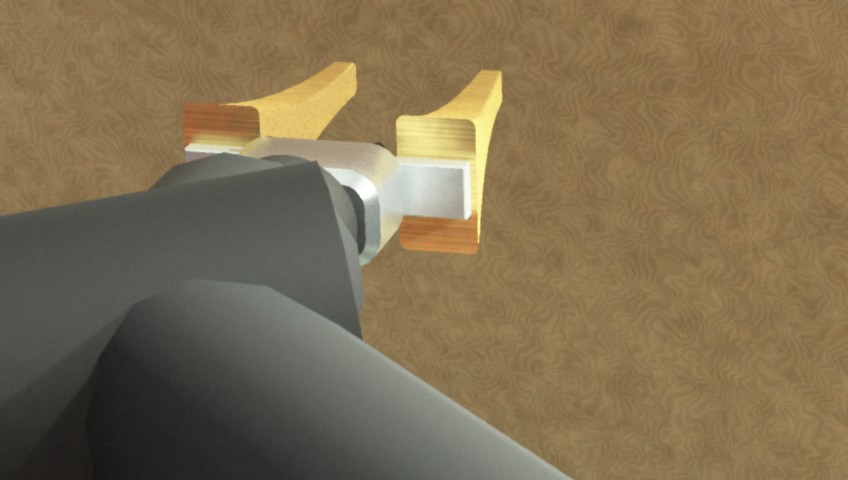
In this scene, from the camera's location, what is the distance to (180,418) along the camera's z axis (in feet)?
2.493

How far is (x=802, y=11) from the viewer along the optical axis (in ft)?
3.582

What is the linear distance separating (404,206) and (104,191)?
0.389 metres

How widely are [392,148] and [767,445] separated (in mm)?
187

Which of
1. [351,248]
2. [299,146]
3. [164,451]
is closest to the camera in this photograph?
[164,451]

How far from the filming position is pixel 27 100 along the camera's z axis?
1317 mm

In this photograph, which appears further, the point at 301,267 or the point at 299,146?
the point at 299,146

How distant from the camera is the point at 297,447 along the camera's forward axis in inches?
28.53

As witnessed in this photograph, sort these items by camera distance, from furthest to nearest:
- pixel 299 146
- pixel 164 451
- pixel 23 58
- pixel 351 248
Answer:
1. pixel 23 58
2. pixel 299 146
3. pixel 351 248
4. pixel 164 451

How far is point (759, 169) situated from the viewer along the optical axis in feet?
3.796

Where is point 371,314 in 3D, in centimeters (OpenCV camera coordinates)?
(-2.1, 3.0, 132.0)

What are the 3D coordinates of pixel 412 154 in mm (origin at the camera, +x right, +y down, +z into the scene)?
(-3, -25, 971)

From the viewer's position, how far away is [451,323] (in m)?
1.301

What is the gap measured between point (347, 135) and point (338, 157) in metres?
0.293

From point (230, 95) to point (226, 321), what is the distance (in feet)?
1.586

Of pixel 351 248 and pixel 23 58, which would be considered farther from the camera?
pixel 23 58

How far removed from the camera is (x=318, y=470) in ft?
2.345

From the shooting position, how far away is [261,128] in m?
0.983

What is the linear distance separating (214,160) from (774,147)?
0.313m

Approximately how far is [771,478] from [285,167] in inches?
19.24

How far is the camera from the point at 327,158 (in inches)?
37.44

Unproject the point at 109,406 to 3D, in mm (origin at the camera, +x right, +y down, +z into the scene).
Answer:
(-76, 40, 788)
